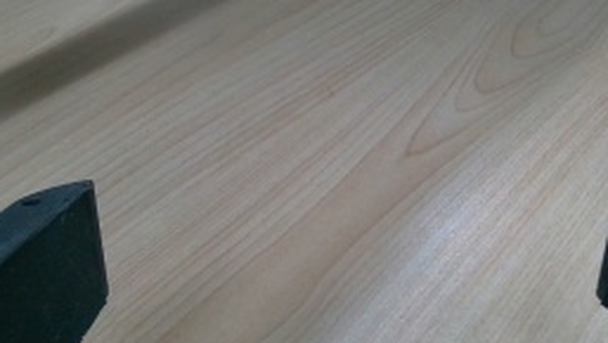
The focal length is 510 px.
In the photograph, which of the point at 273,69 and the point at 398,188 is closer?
the point at 398,188

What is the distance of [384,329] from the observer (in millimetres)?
131

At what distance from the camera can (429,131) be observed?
18.4 cm

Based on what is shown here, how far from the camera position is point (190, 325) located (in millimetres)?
138

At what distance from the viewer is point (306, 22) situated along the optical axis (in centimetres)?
25.3

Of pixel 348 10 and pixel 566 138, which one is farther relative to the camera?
pixel 348 10

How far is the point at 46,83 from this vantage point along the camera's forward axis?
0.240 metres

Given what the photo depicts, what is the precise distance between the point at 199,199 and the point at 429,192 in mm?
75

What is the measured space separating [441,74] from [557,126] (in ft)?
0.165

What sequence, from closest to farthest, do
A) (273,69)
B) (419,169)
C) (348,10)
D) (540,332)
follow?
(540,332) < (419,169) < (273,69) < (348,10)

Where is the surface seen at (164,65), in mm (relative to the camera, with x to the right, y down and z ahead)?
(-66, -50, 240)

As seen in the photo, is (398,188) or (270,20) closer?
(398,188)

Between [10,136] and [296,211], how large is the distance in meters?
0.133

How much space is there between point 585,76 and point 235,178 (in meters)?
0.139

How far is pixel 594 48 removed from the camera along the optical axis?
211mm

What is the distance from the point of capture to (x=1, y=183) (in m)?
0.190

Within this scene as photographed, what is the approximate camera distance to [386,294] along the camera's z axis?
13.9 centimetres

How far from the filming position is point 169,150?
0.193 meters

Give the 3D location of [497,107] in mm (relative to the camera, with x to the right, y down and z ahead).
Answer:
(72, -24, 190)

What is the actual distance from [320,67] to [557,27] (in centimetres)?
10.5

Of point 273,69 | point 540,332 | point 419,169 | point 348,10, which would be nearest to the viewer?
point 540,332

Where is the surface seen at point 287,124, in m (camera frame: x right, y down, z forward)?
(-0.006, -0.018, 0.196)

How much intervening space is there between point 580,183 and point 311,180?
3.33 inches
